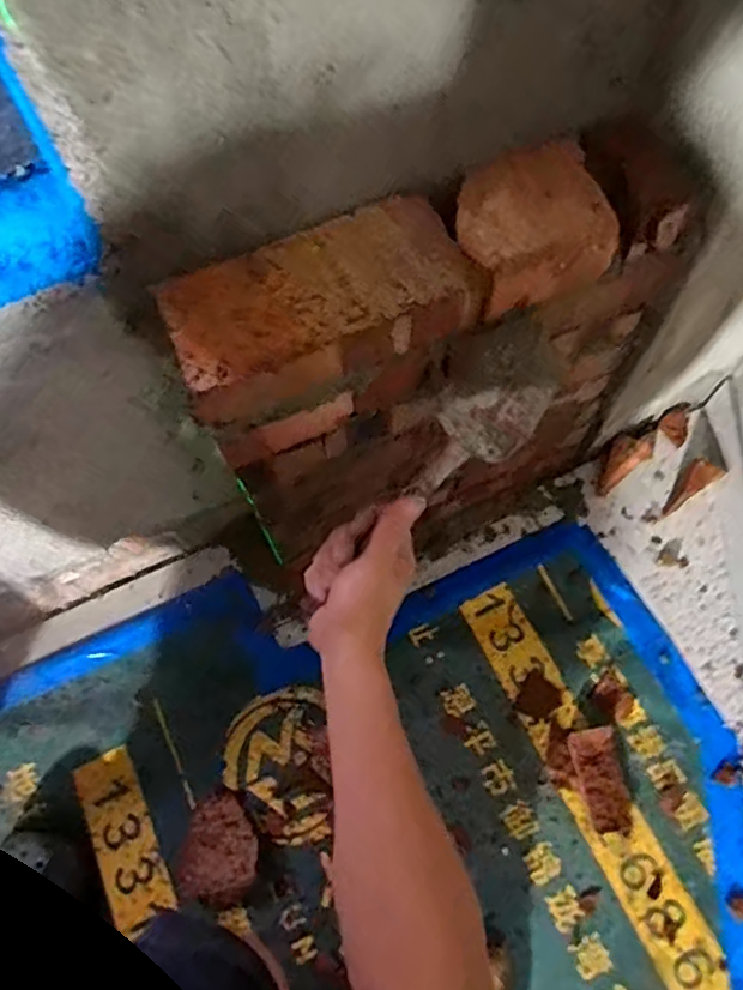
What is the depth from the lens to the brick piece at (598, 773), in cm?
75.9
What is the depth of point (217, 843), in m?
0.714
